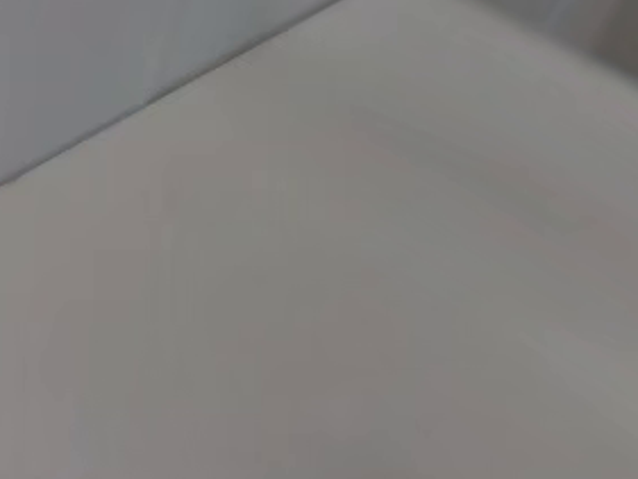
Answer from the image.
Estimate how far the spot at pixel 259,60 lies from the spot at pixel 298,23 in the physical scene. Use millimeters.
~52 millimeters
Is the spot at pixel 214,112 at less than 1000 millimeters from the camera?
yes
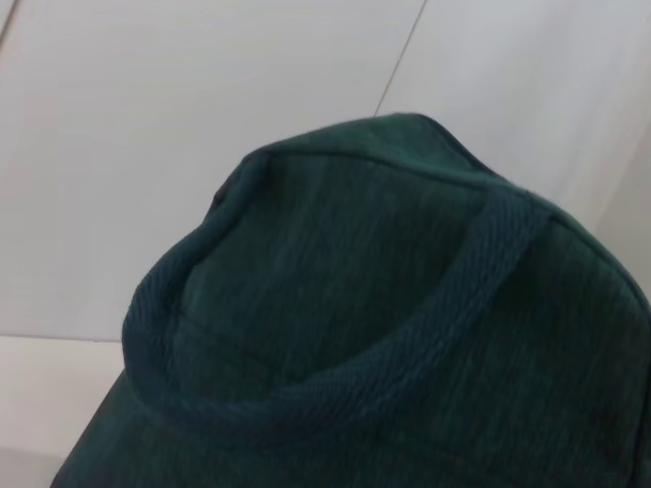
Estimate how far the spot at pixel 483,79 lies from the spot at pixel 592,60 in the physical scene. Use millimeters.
~387 millimeters
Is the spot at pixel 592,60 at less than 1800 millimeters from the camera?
yes
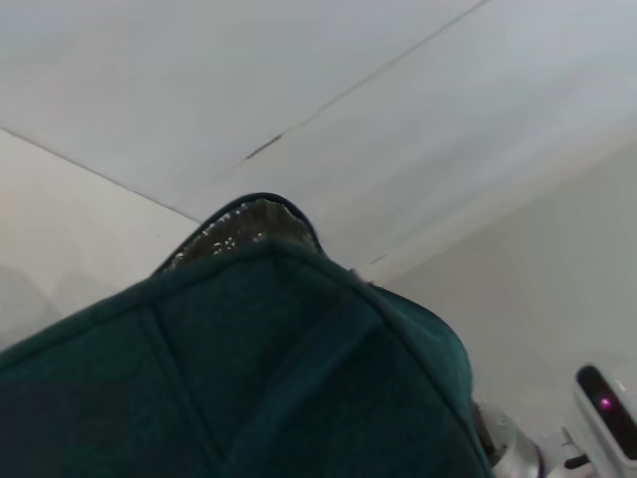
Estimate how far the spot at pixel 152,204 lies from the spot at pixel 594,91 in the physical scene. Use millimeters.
~788 millimeters
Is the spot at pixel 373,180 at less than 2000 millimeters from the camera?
yes
